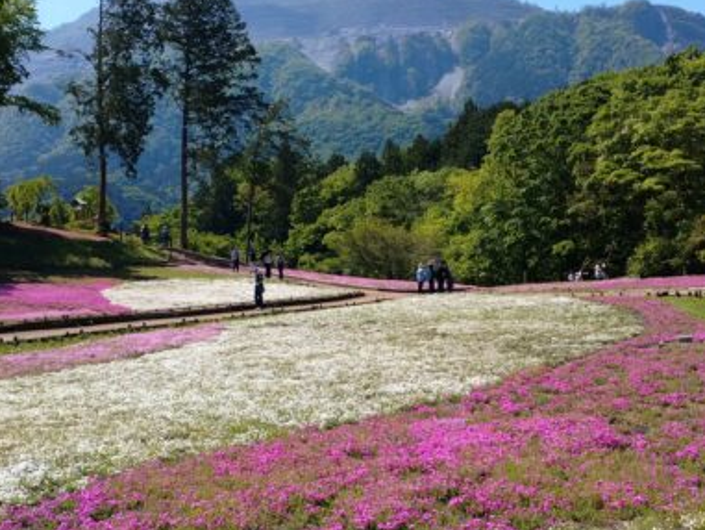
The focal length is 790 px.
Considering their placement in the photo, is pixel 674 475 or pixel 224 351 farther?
pixel 224 351

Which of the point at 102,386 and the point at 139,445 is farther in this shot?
the point at 102,386

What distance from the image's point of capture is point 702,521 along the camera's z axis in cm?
1111

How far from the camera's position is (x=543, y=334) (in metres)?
31.4

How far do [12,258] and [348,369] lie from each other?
144 feet

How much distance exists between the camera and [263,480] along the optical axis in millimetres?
14568

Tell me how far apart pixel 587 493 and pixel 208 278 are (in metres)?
53.4

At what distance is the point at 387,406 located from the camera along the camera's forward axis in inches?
803

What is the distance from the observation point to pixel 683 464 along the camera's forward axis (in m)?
13.9

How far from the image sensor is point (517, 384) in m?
21.6

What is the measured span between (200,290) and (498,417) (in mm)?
40108

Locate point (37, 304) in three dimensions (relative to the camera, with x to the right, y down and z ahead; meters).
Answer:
(-16.69, 2.17, 43.67)

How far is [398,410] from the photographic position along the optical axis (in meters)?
20.0

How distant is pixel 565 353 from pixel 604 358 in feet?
7.18

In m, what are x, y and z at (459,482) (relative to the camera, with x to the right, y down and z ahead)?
(1.86, 3.75, 13.46)

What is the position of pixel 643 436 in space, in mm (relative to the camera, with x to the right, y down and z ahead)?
(5941, 3500, 15753)

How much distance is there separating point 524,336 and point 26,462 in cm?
1989

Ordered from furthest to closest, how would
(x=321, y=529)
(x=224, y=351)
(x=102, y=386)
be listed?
1. (x=224, y=351)
2. (x=102, y=386)
3. (x=321, y=529)

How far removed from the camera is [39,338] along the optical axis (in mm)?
34805

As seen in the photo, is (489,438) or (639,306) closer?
(489,438)

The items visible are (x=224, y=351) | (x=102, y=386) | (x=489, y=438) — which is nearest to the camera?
(x=489, y=438)

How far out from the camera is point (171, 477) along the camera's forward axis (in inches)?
598

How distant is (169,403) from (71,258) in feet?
153
